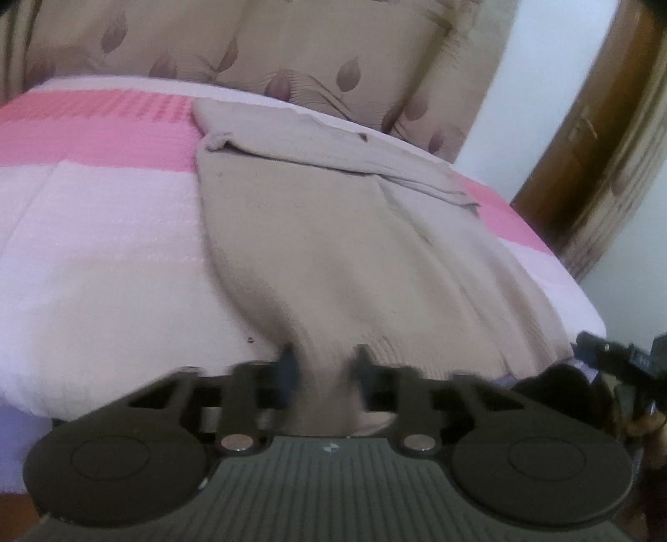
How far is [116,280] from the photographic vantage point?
15.8cm

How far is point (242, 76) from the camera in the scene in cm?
49.2

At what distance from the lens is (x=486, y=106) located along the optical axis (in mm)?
669

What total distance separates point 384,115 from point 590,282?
4.522 feet

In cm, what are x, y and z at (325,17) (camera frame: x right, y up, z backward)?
(-1.4, 50.4, -44.6)

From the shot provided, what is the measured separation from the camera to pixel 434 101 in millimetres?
598

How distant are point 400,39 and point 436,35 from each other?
3.52 inches

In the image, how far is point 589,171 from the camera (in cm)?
94.1

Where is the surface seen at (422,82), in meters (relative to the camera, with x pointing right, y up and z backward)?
(0.204, 0.447, -0.591)

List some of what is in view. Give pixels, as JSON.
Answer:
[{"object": "sweater", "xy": [334, 234]}]

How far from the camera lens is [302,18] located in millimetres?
436

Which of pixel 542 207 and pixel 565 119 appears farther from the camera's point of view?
pixel 542 207

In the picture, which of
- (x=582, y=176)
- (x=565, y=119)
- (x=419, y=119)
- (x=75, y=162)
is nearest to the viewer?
(x=75, y=162)

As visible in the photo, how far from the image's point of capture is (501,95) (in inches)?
25.59

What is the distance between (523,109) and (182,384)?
1.005 m

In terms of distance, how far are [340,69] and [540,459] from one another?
68.5cm

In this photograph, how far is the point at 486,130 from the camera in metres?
0.733

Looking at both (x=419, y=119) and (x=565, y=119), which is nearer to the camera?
(x=419, y=119)
